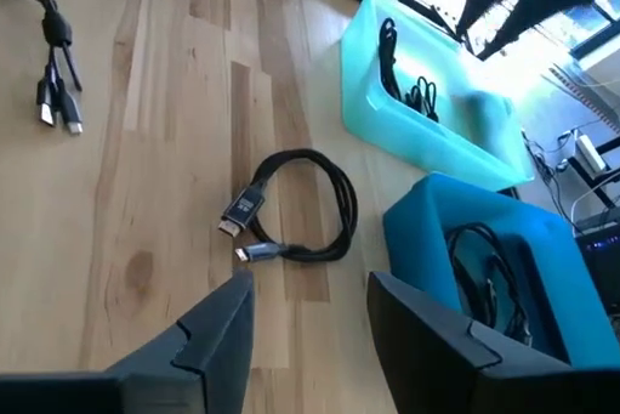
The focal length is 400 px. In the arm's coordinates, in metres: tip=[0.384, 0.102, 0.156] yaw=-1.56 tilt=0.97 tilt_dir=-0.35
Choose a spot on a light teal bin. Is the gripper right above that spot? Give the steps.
Light teal bin: pixel (470, 146)
Where the gripper would land: (169, 372)
Error right in the image ≈ 0.281 m
Error up in the image ≈ 0.245 m
Image right, in the arm's axes = (cos(yaw), sin(yaw)) = (cos(-1.56), sin(-1.56)) = (0.011, -1.000)
Image up, in the arm's axes = (-sin(yaw), cos(yaw)) = (1.000, 0.011)
Move = error right × image right + error up × image up = 0.281 × (0.011, -1.000) + 0.245 × (1.000, 0.011) = (0.248, -0.278) m
New position = tip + move = (0.384, 0.102) + (0.248, -0.278) = (0.632, -0.176) m
Distance to move = √(0.248² + (-0.278)²) = 0.373 m
Lined up (within 0.02 m)? 0.373 ≥ 0.02, so no
